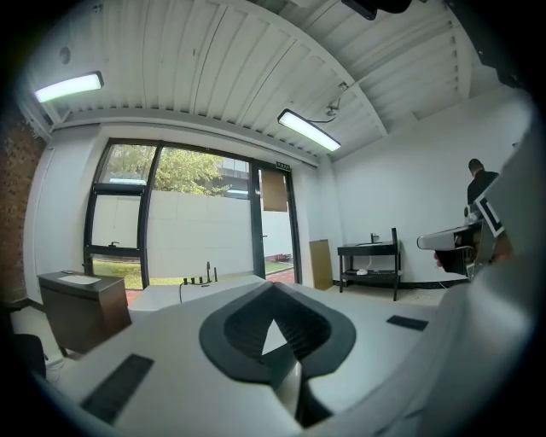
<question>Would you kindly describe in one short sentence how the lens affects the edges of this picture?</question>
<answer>The wide-angle lens bends straight lines and leaves the corners dark.</answer>
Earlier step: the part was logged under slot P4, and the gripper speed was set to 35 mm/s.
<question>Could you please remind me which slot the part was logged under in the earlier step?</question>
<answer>The part was logged under slot P4.</answer>
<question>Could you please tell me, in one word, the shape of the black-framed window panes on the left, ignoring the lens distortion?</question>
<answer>Rectangular</answer>
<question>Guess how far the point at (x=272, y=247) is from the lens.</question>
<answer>3.86 m</answer>
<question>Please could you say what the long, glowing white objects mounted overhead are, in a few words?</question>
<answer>Ceiling light fixtures</answer>
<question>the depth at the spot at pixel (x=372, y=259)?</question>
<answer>3.47 m</answer>
